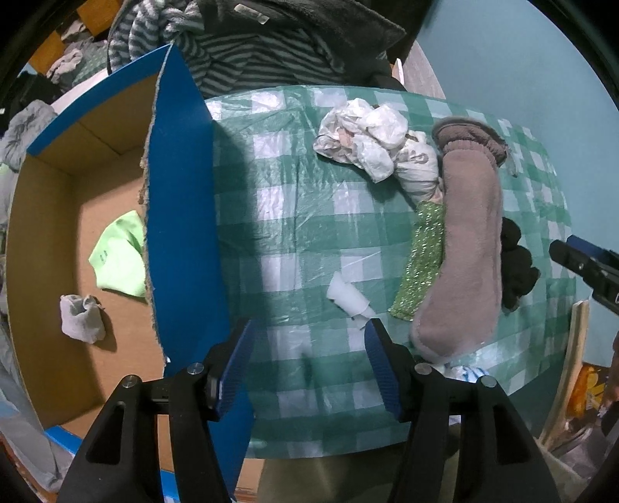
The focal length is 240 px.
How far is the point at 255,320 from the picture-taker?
19.0 cm

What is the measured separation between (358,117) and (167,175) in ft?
0.513

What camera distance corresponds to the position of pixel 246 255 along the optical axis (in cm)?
19.4

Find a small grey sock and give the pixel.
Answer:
[79,323]

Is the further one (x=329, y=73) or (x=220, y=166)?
(x=329, y=73)

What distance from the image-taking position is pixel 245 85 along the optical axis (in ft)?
1.141

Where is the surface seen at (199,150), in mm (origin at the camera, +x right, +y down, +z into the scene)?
(-85, -86, 157)

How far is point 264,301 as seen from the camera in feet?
0.629

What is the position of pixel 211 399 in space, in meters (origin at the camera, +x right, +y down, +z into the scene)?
(-0.032, 0.046, 0.064)

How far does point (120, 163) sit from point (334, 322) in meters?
0.292

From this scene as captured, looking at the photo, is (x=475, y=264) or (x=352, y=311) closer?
(x=475, y=264)

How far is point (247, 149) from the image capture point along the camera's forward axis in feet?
0.667

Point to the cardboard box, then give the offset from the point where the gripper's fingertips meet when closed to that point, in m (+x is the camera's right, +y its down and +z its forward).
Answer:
(181, 216), offset (-0.072, -0.060, -0.010)

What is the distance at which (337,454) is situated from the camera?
178 mm

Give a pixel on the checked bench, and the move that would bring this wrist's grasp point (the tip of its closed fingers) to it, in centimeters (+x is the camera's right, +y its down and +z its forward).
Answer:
(293, 216), offset (-1.2, -7.2, 6.8)

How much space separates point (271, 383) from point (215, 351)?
4.76 inches

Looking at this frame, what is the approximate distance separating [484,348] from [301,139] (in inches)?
11.38

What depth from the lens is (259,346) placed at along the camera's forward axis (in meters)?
0.188

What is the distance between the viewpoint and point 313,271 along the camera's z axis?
195mm

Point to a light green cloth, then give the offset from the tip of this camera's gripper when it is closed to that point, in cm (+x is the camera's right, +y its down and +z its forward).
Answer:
(117,255), offset (-18.2, -4.0, 4.3)

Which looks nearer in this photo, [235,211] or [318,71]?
[235,211]
